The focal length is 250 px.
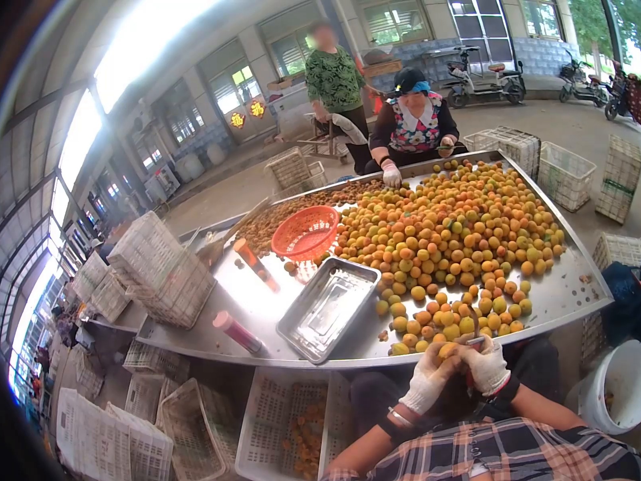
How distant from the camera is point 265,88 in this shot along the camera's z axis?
3.54 m

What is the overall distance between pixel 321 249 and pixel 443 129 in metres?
0.96

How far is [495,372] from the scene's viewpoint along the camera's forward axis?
27.7 centimetres

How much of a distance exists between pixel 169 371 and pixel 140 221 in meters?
0.94

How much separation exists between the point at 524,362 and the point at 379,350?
1.328ft

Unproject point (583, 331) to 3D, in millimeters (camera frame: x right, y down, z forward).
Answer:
(1017, 375, 484)

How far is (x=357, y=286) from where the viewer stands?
31.23 inches

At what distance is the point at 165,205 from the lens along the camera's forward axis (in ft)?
15.63

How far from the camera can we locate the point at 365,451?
0.29 m

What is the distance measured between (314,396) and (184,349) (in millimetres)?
635

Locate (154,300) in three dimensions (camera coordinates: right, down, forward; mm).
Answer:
(-808, 276, 952)

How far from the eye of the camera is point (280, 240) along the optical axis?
1.19 m

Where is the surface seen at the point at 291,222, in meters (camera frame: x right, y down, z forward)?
(-0.146, -0.090, 1.248)

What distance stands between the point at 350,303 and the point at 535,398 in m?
0.60

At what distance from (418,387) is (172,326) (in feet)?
4.38

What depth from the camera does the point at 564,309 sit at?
15.66 inches

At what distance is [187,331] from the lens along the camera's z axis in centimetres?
108.7

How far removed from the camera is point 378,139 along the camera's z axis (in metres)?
1.20
